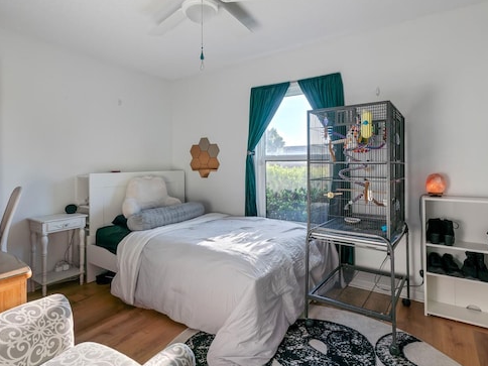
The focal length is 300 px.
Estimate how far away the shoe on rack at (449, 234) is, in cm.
228.1
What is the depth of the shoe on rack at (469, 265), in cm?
222.7
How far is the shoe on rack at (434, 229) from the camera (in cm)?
230.3
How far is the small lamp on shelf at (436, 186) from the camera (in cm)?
236.3
